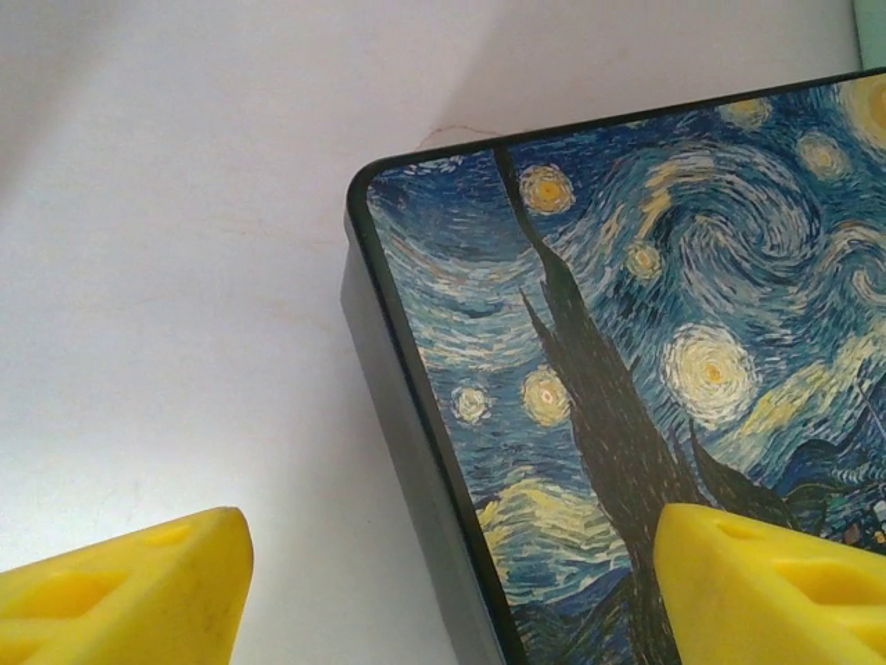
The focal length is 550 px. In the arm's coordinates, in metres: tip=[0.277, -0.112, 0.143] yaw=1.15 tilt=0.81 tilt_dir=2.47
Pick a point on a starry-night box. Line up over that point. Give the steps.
Starry-night box: at (665, 348)
Where the gripper would land: (374, 518)
Gap right in the picture ≈ 0.079 m
Gap up in the picture ≈ 0.049 m
Picture right, in the arm's axes = (cos(yaw), sin(yaw)) = (cos(1.15), sin(1.15)) = (0.408, 0.913)
Picture up, in the arm's axes = (-sin(yaw), cos(yaw)) = (-0.913, 0.408)
Move = gap right · picture right + gap up · picture up = 0.079 · (0.408, 0.913) + 0.049 · (-0.913, 0.408) = (-0.013, 0.092) m
Target = tip + move = (0.277, -0.112) + (-0.013, 0.092) = (0.264, -0.020) m
Length of the move = √((-0.013)² + 0.092²) = 0.093 m
Already lined up (within 0.02 m)? 0.093 ≥ 0.02, so no
